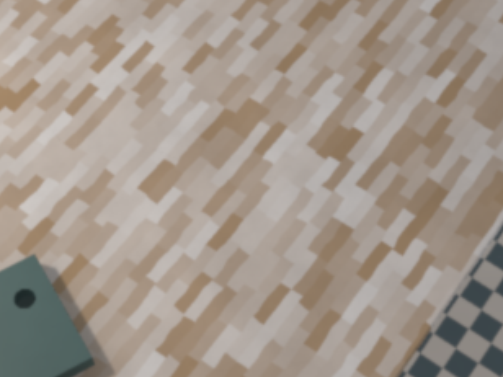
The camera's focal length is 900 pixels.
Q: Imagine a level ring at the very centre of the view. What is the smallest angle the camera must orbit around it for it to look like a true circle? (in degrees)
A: approx. 30°
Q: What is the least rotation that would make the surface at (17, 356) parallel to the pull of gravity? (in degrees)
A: approx. 90°
